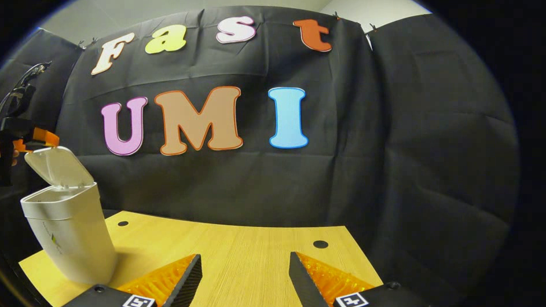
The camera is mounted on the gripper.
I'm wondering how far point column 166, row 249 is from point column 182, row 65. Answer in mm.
851 mm

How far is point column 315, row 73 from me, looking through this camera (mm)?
740 mm

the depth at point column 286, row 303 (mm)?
296 mm

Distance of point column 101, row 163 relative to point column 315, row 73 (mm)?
1104 mm

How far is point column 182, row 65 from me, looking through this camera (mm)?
705 mm

